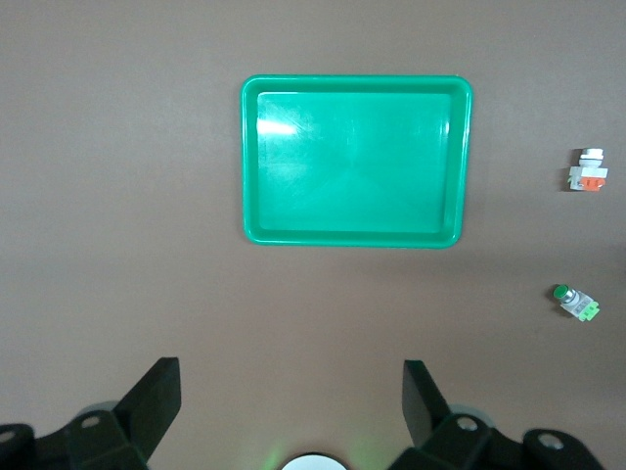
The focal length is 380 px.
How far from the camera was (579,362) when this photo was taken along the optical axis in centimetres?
64.8

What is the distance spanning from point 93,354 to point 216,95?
1.650ft

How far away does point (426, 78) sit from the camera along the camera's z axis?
537 millimetres

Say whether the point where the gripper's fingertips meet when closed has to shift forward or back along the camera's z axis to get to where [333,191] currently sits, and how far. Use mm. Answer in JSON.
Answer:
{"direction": "forward", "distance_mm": 436}

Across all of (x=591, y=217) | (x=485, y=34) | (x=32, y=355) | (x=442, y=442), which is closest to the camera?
(x=442, y=442)

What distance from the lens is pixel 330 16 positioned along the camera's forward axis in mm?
548

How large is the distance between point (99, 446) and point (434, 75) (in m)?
0.598

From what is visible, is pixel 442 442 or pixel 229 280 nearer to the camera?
pixel 442 442

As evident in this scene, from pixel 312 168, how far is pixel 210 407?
46.7 centimetres

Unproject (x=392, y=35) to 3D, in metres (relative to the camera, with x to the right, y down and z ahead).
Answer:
(0.112, -0.297, 0.551)

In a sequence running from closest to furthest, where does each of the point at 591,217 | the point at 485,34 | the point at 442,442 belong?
1. the point at 442,442
2. the point at 485,34
3. the point at 591,217

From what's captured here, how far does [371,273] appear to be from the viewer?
62.7 centimetres

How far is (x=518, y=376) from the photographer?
657 mm

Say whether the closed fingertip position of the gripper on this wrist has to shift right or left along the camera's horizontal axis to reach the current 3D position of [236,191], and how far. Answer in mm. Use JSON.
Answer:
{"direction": "left", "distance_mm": 117}

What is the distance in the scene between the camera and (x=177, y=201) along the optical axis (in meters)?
0.612

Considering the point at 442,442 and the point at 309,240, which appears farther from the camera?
the point at 309,240

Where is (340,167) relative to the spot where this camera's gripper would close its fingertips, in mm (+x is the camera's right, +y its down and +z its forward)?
(49, -173, 427)

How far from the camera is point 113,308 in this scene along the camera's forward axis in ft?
2.147

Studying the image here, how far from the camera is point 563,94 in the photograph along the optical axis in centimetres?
56.0

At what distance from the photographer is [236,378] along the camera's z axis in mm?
675

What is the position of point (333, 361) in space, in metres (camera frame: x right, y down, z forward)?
(0.030, 0.214, 0.662)

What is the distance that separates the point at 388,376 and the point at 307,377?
0.469ft

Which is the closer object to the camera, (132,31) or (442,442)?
(442,442)

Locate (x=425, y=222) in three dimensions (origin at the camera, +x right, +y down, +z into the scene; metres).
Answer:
(0.175, -0.026, 0.605)

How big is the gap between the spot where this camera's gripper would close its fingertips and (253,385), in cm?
55.8

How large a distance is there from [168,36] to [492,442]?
0.640 metres

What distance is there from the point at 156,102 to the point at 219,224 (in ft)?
0.690
